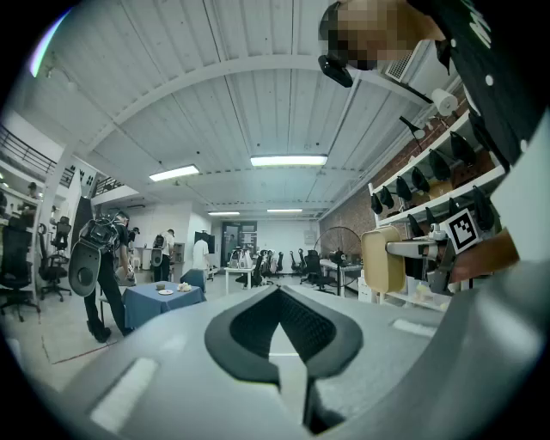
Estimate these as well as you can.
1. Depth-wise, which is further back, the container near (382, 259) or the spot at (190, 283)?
The spot at (190, 283), I'd say.
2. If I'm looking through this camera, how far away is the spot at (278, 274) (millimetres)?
5380 millimetres or so.
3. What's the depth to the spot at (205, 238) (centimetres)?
I'd estimate 410.9 centimetres.
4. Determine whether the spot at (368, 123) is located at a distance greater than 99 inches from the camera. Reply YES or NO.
NO
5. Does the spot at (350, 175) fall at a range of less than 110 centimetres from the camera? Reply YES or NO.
NO
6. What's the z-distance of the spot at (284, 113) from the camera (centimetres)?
The spot at (284, 113) sits about 144.6 centimetres away.
